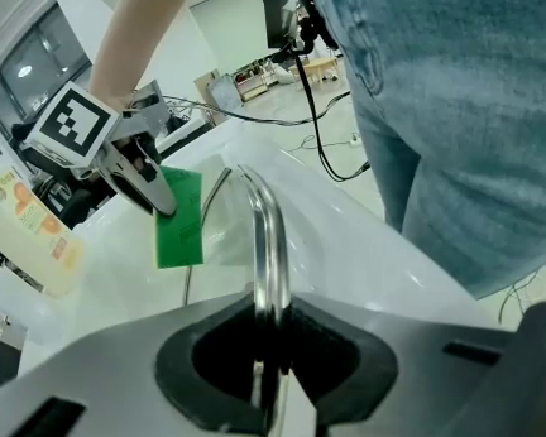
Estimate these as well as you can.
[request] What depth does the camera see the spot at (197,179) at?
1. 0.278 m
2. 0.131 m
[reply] 1.
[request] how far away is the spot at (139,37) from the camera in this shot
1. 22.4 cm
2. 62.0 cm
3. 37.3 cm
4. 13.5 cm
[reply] 4.
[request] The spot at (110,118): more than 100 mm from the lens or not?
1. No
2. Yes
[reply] 2.
